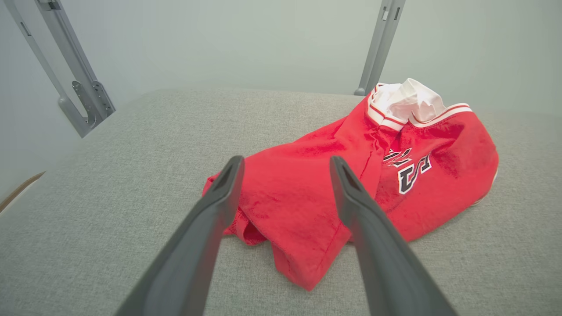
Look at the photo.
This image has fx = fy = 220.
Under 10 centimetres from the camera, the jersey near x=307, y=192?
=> No.
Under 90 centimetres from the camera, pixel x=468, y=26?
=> Yes.
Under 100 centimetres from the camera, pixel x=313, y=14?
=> Yes.
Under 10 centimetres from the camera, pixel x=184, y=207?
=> No.
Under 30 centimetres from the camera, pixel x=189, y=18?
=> No.
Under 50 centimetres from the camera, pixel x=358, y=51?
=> No.
